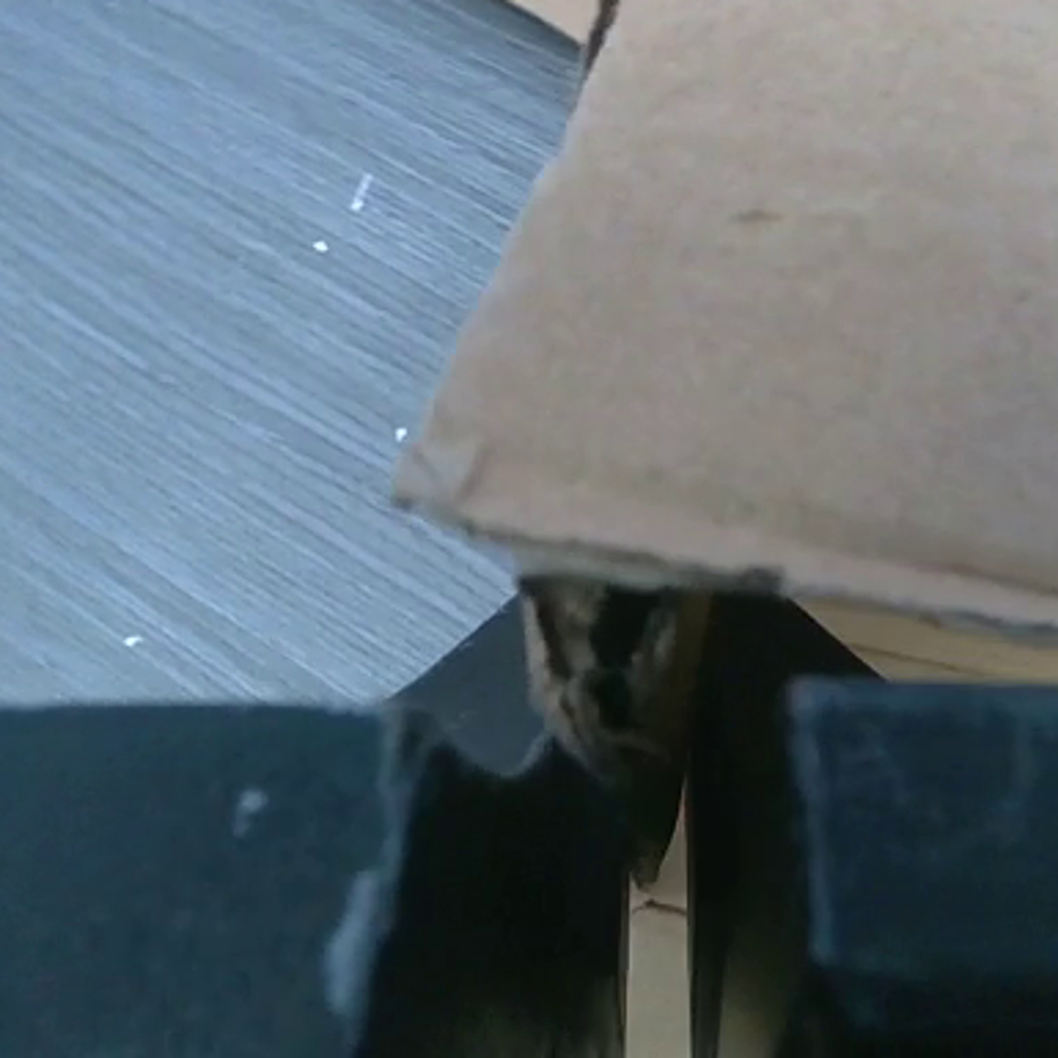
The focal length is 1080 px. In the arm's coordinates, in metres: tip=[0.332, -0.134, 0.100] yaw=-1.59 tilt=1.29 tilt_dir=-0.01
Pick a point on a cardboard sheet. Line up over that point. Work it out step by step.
Cardboard sheet: at (1034, 240)
Spot straight below the gripper: (654, 536)
Error right in the picture ≈ 0.025 m
Error up in the picture ≈ -0.009 m, ignoring height (the point only appears above the landing spot because of the viewpoint)
Picture right, in the arm's axes = (cos(yaw), sin(yaw)) = (cos(-1.59), sin(-1.59)) = (-0.019, -1.000)
Picture up, in the arm's axes = (-sin(yaw), cos(yaw)) = (1.000, -0.019)
Move = error right × picture right + error up × picture up = 0.025 × (-0.019, -1.000) + (-0.009) × (1.000, -0.019) = (-0.009, -0.025) m
Target = tip + move = (0.332, -0.134) + (-0.009, -0.025) = (0.323, -0.159) m
Length of the move = √((-0.009)² + (-0.025)²) = 0.027 m
Lined up to begin with (within 0.02 m)? 0.027 ≥ 0.02, so no
